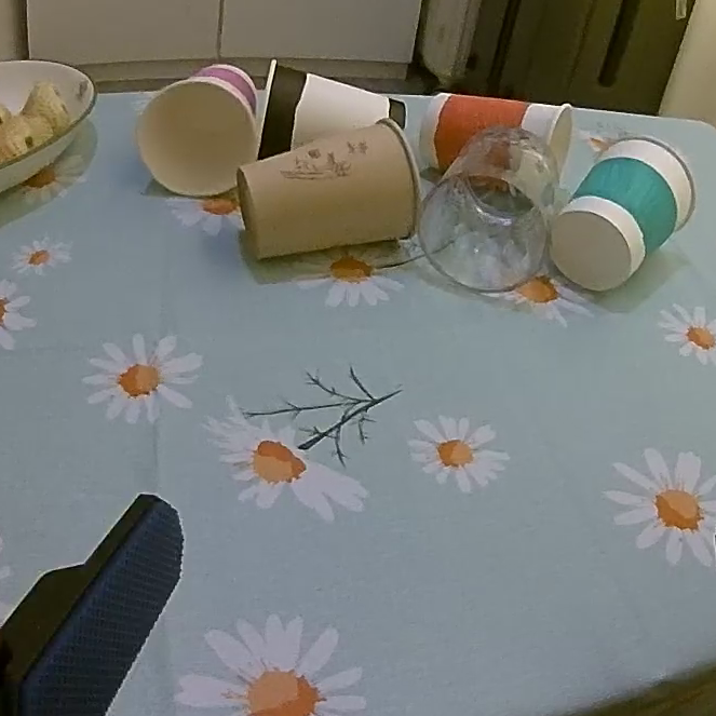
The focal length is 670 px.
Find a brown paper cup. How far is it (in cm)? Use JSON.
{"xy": [340, 189], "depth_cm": 33.2}
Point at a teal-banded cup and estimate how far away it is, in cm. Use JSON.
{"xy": [634, 199], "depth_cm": 36.9}
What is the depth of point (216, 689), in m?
0.18
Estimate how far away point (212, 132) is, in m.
0.37
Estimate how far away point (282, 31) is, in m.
1.50
